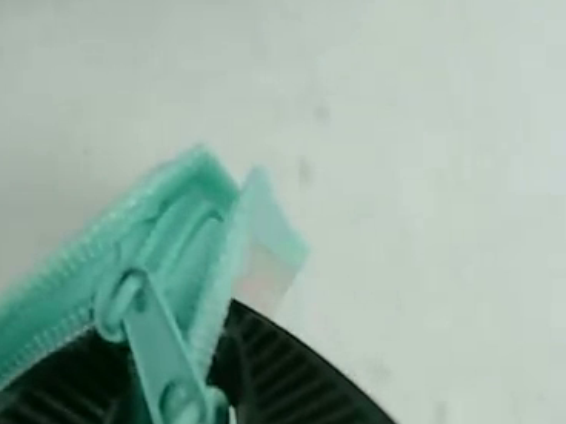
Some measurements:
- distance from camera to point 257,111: 36.3 cm.
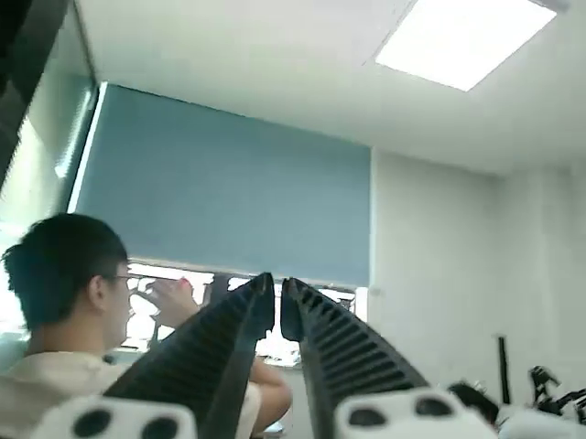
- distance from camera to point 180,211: 227.4 cm.
